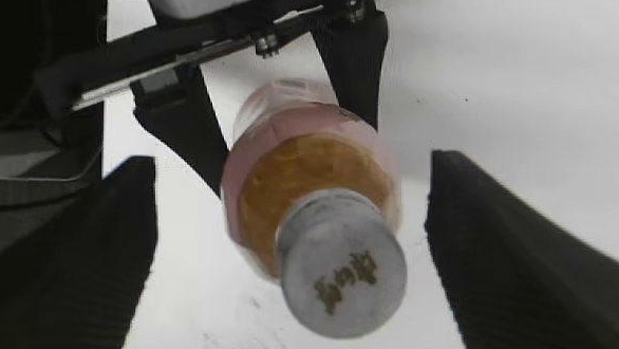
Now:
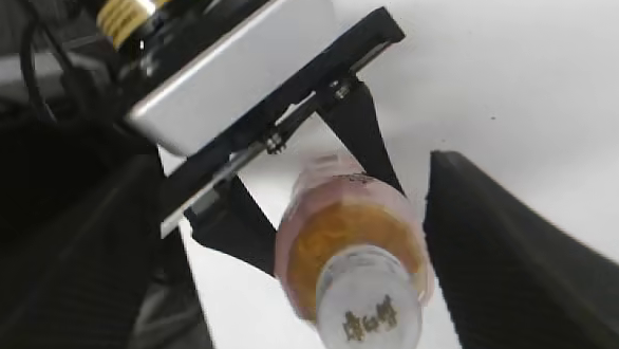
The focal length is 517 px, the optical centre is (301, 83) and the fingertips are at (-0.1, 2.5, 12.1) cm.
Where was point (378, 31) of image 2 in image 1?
out of view
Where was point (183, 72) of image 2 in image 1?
out of view
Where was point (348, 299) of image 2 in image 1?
[324, 250]
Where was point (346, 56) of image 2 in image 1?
out of view
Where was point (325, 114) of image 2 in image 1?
[329, 33]
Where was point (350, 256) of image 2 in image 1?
[329, 200]
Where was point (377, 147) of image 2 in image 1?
[372, 89]
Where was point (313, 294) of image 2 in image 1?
[271, 230]
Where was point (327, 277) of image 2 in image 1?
[300, 219]
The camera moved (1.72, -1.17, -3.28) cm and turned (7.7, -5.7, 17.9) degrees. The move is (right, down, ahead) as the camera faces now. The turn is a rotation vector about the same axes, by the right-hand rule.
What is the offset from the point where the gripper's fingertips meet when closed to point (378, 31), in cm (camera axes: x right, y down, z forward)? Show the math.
Same point in image 1: out of view, so can't triangulate
Estimated depth ≈ 24.3 cm
Right of the camera = (x - centre x) · depth / focal length = (378 - 301) · 24.3 / 517 = 3.6 cm
Down from the camera = (y - centre y) · depth / focal length = (31 - 83) · 24.3 / 517 = -2.4 cm
Offset = (right, down, depth) - fingertips = (3.6, -2.4, 24.3) - (-0.1, 2.5, 12.1) = (3.7, -4.9, 12.2) cm
If I closed now, would that point be between the fingertips? no
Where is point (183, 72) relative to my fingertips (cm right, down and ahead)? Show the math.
Same point in image 1: out of view, so can't triangulate
Estimated depth ≈ 15.1 cm
Right of the camera = (x - centre x) · depth / focal length = (183 - 301) · 15.1 / 517 = -3.4 cm
Down from the camera = (y - centre y) · depth / focal length = (72 - 83) · 15.1 / 517 = -0.3 cm
Offset = (right, down, depth) - fingertips = (-3.4, -0.3, 15.1) - (-0.1, 2.5, 12.1) = (-3.3, -2.8, 3.0) cm
If I closed now, would that point be between the fingertips? no
